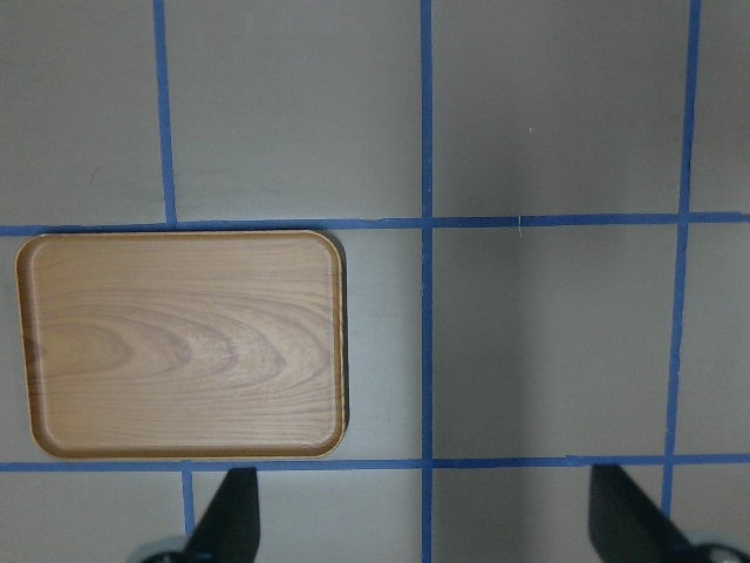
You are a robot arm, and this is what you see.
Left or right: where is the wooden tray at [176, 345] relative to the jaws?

left

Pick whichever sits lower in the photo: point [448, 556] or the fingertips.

point [448, 556]

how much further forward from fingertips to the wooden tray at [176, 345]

36.6 centimeters

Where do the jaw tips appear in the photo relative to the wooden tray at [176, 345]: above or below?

below

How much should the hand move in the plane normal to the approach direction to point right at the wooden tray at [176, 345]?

20.9 centimeters to the left and 4.2 centimeters down

